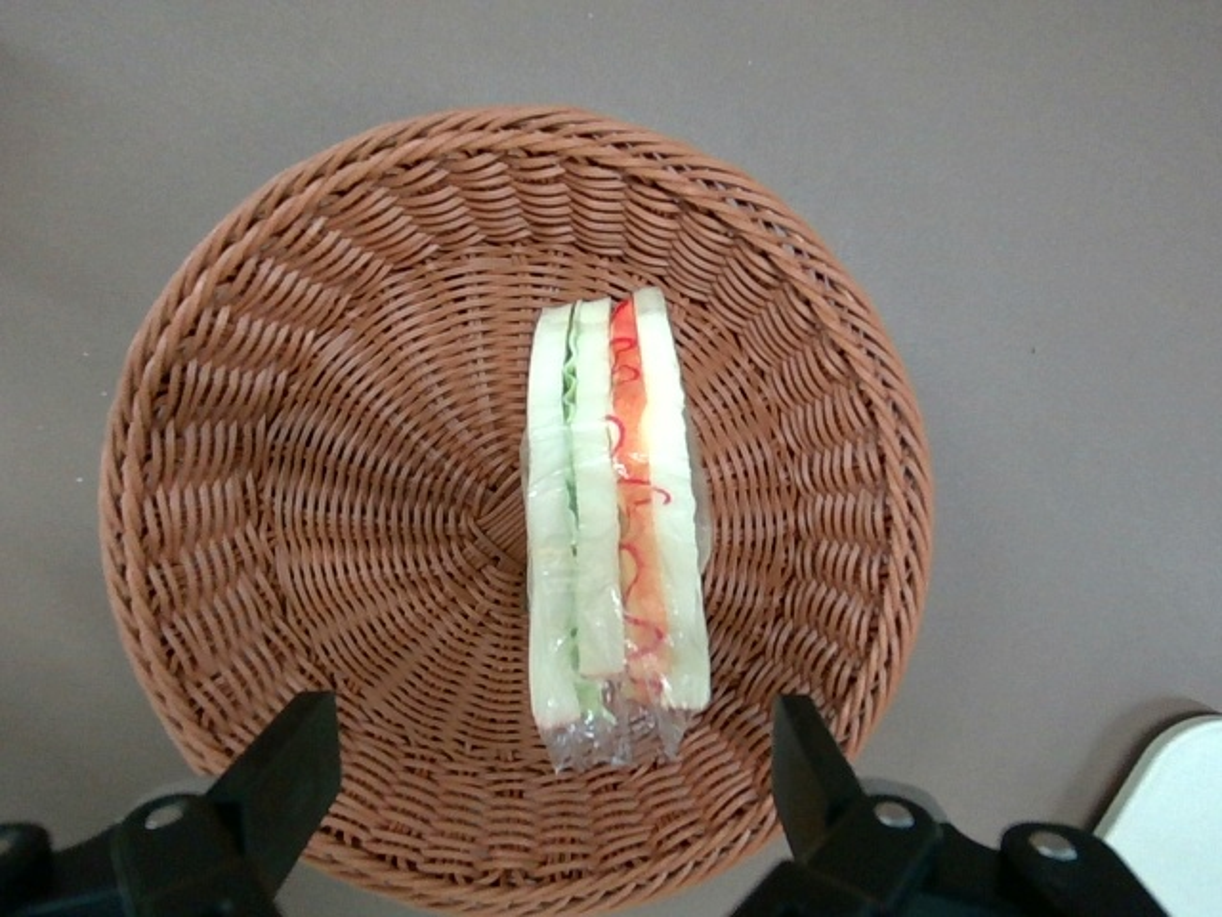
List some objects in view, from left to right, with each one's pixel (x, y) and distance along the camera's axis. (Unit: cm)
brown wicker basket: [310, 474]; 29.9 cm
wrapped sandwich: [617, 532]; 20.7 cm
white plastic object: [1165, 820]; 33.5 cm

